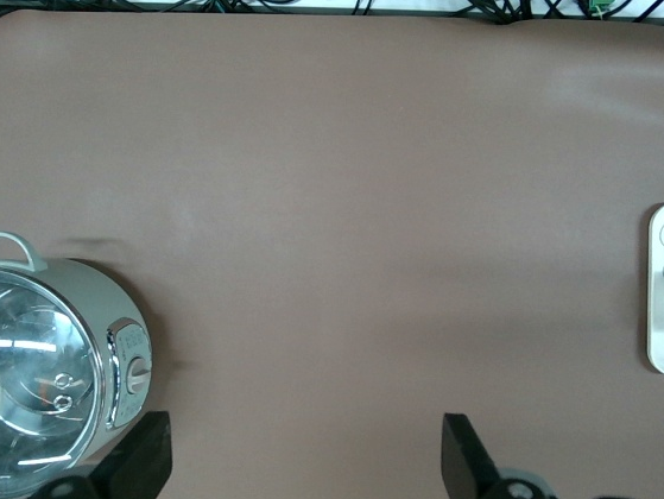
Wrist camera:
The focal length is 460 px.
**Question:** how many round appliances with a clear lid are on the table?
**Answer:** there's one.

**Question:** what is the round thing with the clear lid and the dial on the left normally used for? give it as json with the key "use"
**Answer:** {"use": "cooking food"}

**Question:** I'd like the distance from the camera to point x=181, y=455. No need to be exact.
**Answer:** Approximately 60cm.

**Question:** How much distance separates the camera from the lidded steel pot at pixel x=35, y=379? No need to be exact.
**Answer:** Approximately 56cm.

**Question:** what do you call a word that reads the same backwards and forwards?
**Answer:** a palindrome

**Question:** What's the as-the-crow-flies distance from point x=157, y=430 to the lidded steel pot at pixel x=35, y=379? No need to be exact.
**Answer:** Approximately 53cm.

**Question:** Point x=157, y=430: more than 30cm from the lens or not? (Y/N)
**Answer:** N.

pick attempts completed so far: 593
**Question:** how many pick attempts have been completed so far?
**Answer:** 593 pick attempts have been completed so far.

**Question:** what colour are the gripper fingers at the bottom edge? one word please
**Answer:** black

